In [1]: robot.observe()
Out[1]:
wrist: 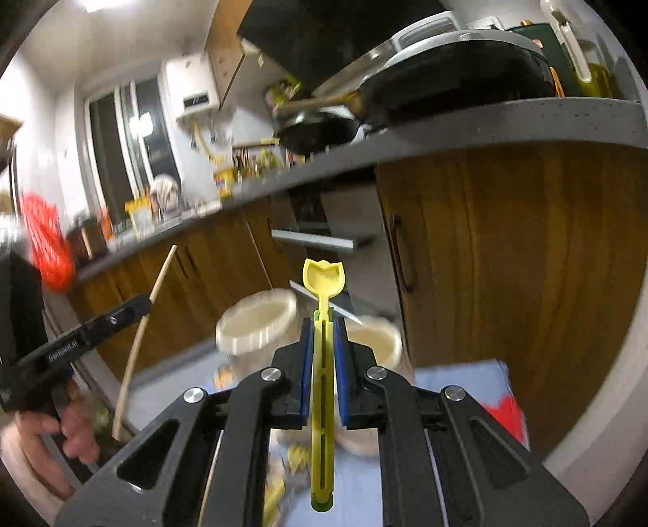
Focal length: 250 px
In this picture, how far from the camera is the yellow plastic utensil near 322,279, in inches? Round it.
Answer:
6 inches, roughly.
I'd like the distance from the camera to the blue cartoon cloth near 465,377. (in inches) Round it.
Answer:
Roughly 9 inches.
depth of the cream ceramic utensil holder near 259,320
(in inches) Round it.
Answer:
It's 10 inches away.
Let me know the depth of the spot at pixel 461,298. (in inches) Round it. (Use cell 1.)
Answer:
I'd estimate 14 inches.
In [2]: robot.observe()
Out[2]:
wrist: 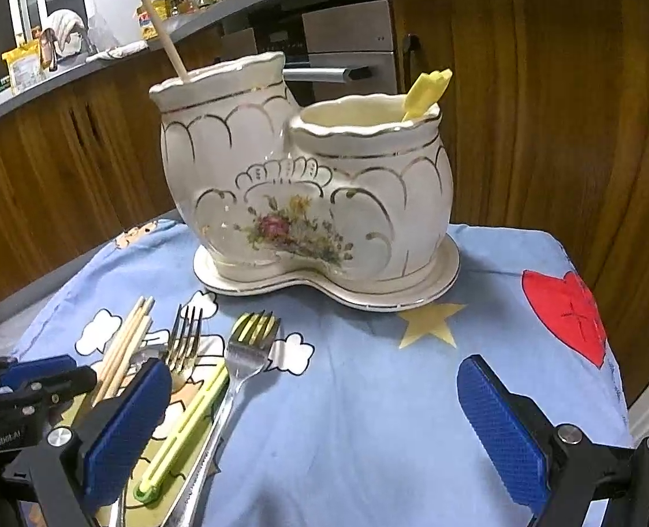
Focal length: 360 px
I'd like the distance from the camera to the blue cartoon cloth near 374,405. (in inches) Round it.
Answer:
Close to 7 inches.
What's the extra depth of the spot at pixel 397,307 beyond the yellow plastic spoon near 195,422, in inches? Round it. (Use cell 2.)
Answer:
The spot at pixel 397,307 sits 1 inch further back.
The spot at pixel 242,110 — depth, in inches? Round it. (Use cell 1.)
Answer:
It's about 57 inches away.
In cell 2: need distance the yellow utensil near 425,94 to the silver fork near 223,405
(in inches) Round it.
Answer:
Approximately 7 inches.
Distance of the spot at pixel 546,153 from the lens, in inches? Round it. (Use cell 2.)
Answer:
The spot at pixel 546,153 sits about 12 inches away.
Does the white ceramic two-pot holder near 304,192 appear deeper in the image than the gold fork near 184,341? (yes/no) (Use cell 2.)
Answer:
No
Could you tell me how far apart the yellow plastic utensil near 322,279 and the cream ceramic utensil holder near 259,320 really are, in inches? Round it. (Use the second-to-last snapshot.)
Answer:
My estimate is 5 inches.
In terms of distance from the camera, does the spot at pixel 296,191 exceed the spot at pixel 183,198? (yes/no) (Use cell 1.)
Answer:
No
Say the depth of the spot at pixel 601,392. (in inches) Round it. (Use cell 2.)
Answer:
Maybe 6 inches.
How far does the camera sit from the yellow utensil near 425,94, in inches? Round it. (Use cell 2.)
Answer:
The depth is 5 inches.
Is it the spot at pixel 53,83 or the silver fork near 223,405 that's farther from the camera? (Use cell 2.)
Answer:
The more distant is the spot at pixel 53,83.
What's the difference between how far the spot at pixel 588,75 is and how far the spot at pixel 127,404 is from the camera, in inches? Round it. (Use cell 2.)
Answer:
Roughly 6 inches farther from the camera.
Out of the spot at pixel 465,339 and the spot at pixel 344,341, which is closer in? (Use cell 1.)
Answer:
The spot at pixel 344,341 sits closer.
